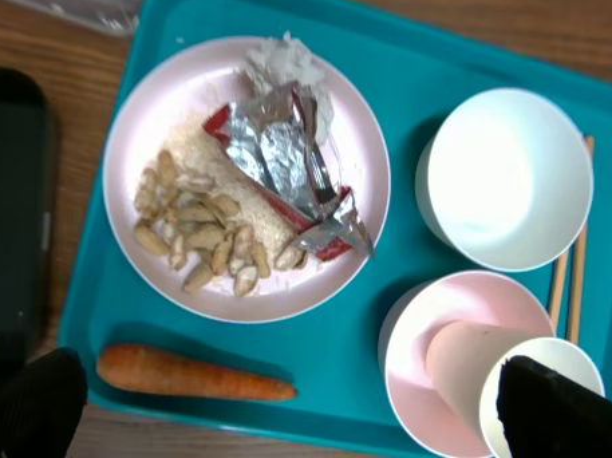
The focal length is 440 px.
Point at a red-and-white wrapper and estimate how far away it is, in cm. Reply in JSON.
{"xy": [263, 127], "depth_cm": 25.6}
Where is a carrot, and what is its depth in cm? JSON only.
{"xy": [138, 368], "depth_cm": 26.3}
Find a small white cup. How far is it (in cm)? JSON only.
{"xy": [504, 168], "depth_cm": 32.6}
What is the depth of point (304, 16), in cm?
31.2
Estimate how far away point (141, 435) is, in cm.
28.7
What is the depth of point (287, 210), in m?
0.263
